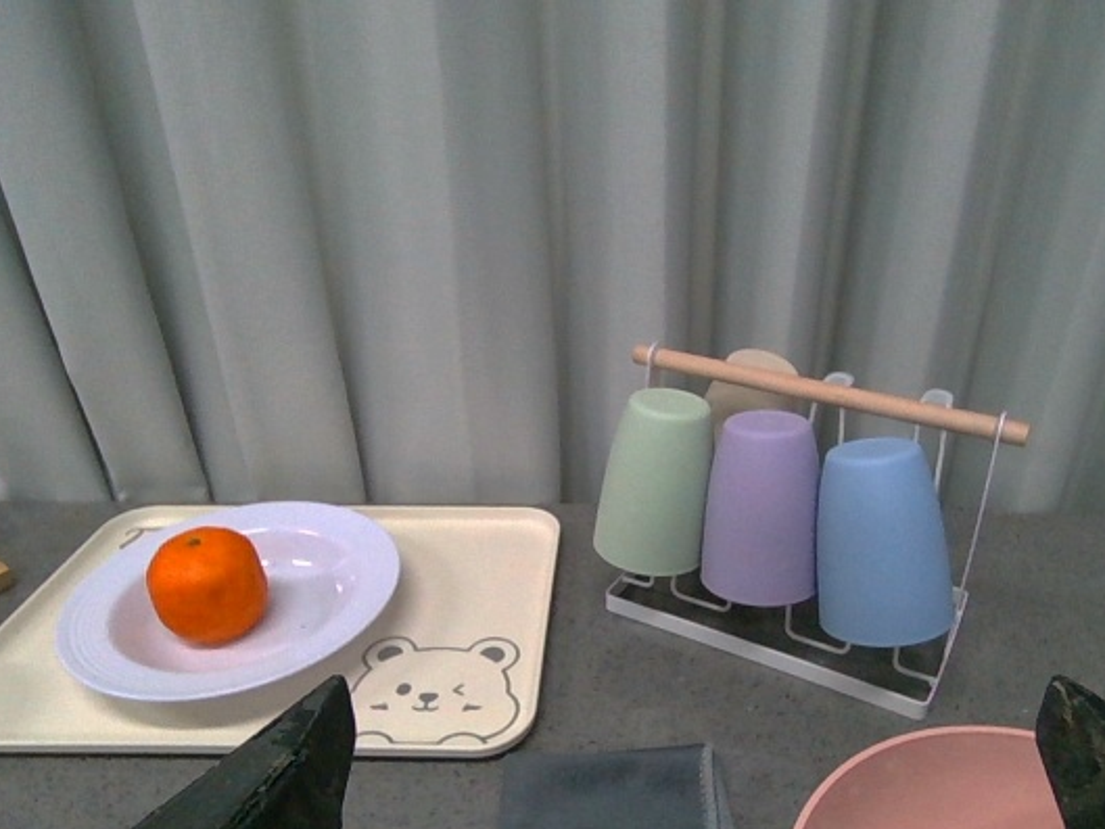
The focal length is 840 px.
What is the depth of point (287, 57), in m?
0.57
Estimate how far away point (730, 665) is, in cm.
56.1
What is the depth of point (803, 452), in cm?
49.2
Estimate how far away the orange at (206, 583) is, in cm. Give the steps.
Actual span ≈ 7.9 cm
Endpoints: (181, 532), (234, 637)
Apparent span = sqrt((234 - 181)^2 + (637 - 532)^2) = 118 px
Depth = focal length * actual span / apparent span = 840 * 7.9 / 118 = 56.2 cm
